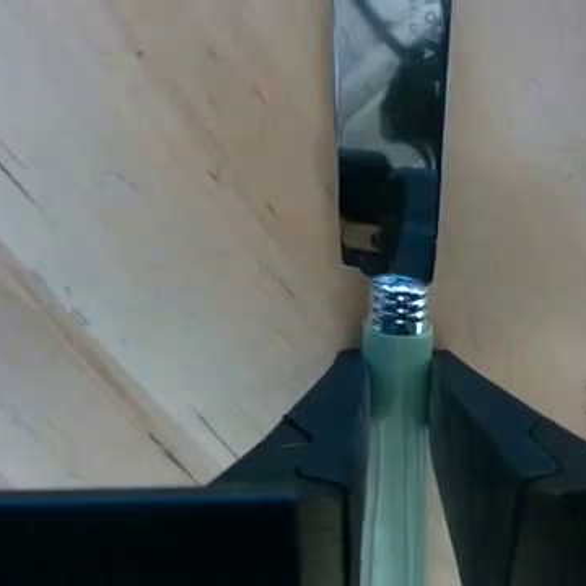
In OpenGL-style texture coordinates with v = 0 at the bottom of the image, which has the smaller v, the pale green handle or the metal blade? The pale green handle
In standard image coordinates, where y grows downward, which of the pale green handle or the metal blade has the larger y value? The pale green handle
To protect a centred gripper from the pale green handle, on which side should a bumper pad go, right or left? Right
